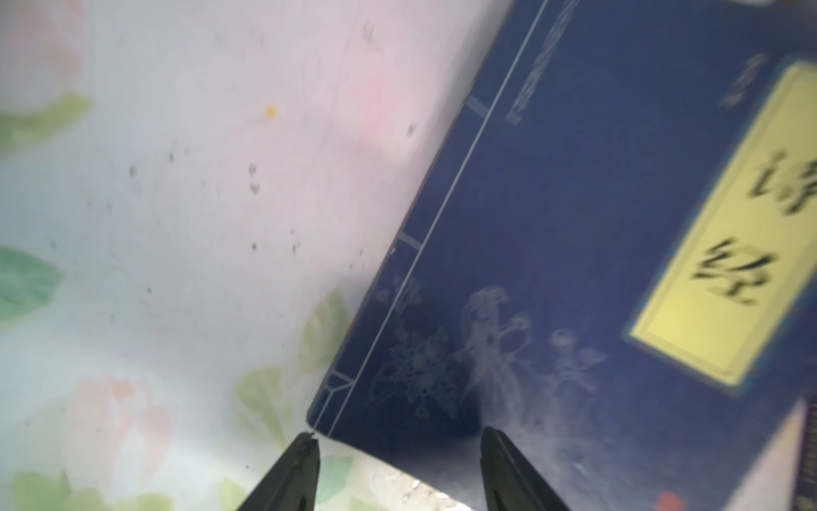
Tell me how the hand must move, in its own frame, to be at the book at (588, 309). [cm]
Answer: Shift 6.6 centimeters to the right, 3.3 centimeters up and 2.1 centimeters forward.
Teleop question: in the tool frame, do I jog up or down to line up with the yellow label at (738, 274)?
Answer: Move up.
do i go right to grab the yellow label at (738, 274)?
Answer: yes
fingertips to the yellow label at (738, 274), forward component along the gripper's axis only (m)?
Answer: Looks like 0.022 meters.
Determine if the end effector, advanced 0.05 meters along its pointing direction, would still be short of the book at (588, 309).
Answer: no
